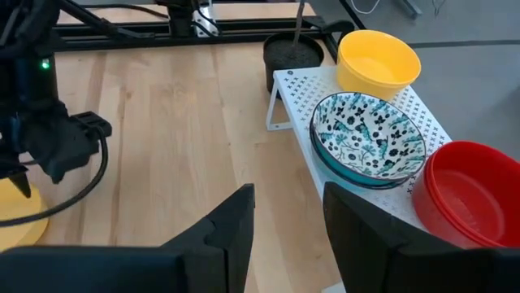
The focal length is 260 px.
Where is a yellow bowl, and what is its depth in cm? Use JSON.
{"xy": [378, 60], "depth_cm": 42.7}
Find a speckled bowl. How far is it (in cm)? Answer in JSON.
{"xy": [370, 139], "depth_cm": 32.5}
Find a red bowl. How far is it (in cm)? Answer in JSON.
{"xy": [470, 191], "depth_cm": 31.0}
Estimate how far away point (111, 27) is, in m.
0.575
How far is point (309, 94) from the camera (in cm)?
39.1
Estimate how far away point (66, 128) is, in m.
0.308
